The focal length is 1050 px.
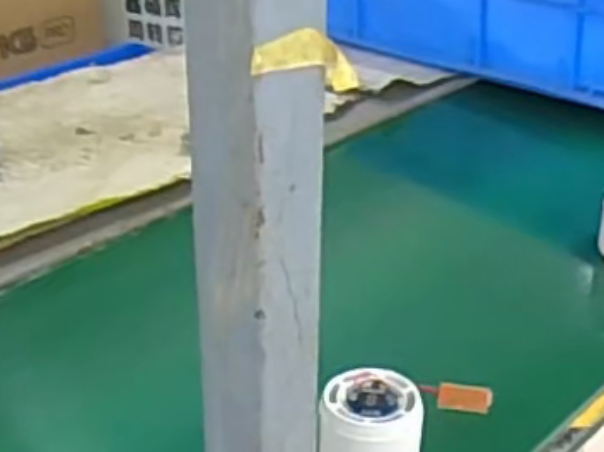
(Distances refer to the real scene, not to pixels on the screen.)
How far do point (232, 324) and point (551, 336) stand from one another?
2.709 feet

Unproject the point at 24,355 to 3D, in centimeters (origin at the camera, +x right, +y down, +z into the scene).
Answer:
(-21.3, 10.0, 80.9)

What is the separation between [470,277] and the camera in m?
1.150

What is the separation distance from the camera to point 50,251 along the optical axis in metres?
0.825

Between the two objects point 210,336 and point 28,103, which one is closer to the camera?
point 210,336

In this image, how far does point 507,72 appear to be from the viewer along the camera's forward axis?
1152mm

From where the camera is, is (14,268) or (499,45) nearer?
(14,268)

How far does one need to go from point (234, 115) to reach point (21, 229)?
0.551 meters

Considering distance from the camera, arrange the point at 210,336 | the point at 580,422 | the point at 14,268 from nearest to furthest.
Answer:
the point at 210,336, the point at 580,422, the point at 14,268

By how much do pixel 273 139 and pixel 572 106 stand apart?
0.867 meters

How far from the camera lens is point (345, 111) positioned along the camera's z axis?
3.600ft

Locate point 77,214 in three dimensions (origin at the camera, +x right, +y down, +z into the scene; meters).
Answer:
(-0.180, -0.009, 0.850)

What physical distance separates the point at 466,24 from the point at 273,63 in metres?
0.902

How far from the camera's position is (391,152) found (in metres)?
1.164

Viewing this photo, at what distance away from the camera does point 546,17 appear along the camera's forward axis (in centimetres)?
108.9

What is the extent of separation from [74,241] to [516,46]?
54.5cm

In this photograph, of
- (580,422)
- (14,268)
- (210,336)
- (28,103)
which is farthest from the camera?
(28,103)

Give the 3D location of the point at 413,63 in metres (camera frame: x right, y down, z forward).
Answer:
(0.127, -0.183, 1.194)

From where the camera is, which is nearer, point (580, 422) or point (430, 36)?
point (580, 422)

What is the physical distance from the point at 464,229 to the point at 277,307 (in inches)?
33.23

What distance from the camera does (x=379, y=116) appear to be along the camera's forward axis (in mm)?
1122

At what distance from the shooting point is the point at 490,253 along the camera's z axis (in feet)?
3.743

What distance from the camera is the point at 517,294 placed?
3.701 feet
